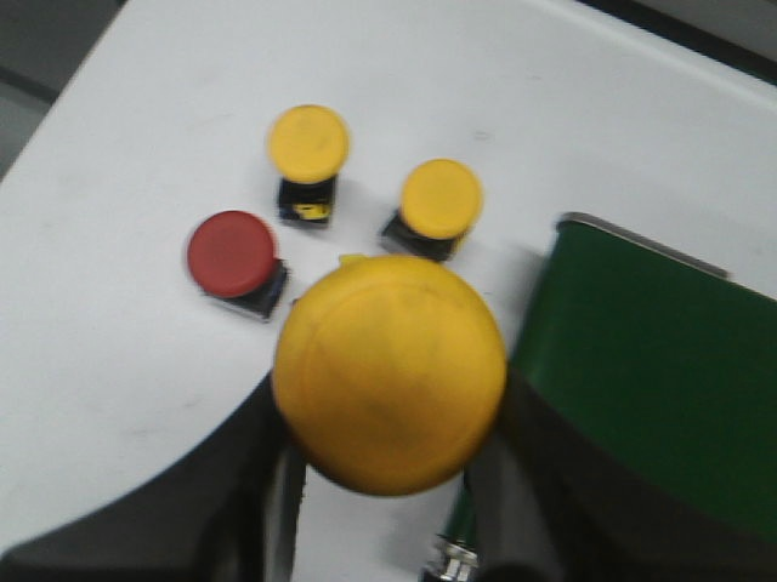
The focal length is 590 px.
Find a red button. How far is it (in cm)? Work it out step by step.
Position in the image: (231, 257)
Edges: (187, 254), (274, 254)
Apparent size = 274 - 187 = 87 px
True size ≈ 3.6 cm
Distance from the camera = focal length * true size / apparent size = 590 * 3.6 / 87 = 24.4 cm
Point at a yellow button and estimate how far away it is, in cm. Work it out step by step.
Position in the image: (308, 136)
Edges: (268, 144), (347, 144)
Apparent size = 347 - 268 = 79 px
True size ≈ 3.5 cm
Distance from the camera = focal length * true size / apparent size = 590 * 3.5 / 79 = 26.1 cm
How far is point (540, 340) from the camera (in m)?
0.263
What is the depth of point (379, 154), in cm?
35.1
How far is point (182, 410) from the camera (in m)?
0.304
